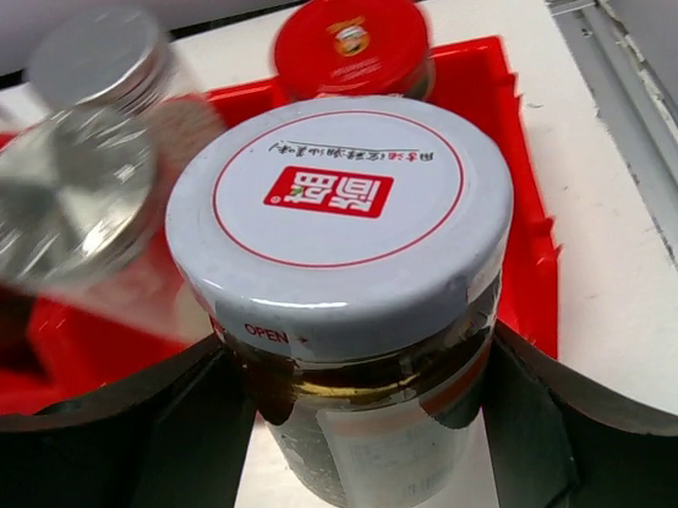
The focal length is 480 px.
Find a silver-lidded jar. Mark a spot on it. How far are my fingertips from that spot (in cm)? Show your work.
Where the fingertips would meet: pixel (371, 325), depth ~ 14.9 cm
Silver-lidded jar: pixel (82, 202), depth ~ 15.3 cm
Ahead = object depth - fingertip depth = 15.3 - 14.9 = 0.4 cm
Right of the fingertips ~ -9.3 cm
Down from the fingertips ~ -3.9 cm
Total distance = sqrt(ahead**2 + right**2 + down**2) = sqrt(0.4**2 + (-9.3)**2 + (-3.9)**2) = 10.1 cm
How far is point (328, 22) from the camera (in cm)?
19.3
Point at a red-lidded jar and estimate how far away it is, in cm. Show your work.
Location: (357, 41)
Opposite edges: (278, 36), (427, 36)
Apparent size = 427 - 278 = 149 px
Actual size ~ 6.1 cm
Depth = focal length * actual size / apparent size = 480 * 6.1 / 149 = 19.7 cm
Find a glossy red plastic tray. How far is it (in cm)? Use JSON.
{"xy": [86, 353], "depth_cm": 24.0}
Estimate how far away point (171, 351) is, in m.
0.29
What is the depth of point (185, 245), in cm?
8.0
